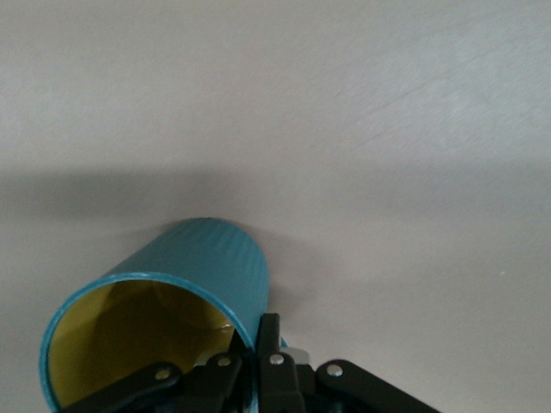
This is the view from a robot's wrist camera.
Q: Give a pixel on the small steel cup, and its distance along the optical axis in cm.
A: I can't spot any small steel cup.
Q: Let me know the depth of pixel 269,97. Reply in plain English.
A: I'd estimate 19.8 centimetres.
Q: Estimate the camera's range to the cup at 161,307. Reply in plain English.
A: Its depth is about 20.8 centimetres.
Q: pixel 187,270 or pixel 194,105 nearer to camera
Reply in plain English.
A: Pixel 187,270 is in front.
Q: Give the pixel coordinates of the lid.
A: I can't see the lid here.
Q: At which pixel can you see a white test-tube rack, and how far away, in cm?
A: I can't answer that: there isn't a white test-tube rack in the photo.
